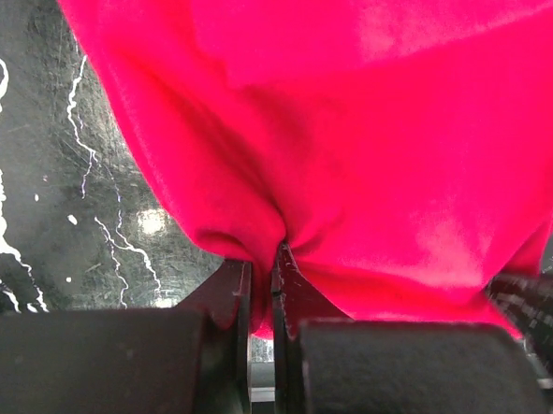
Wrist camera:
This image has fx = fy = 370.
Looking at point x=114, y=2 and point x=414, y=192, the one further back is point x=414, y=192.
From where the picture was taken, point x=385, y=356 is about 0.036 m away.
Behind point x=284, y=94, at a greater camera distance, sits point x=411, y=301, by 0.041 m.
The actual distance between point x=385, y=356 and point x=411, y=301 is close to 0.136 m.
From where the picture was taken, point x=471, y=147 is about 0.136 m away.
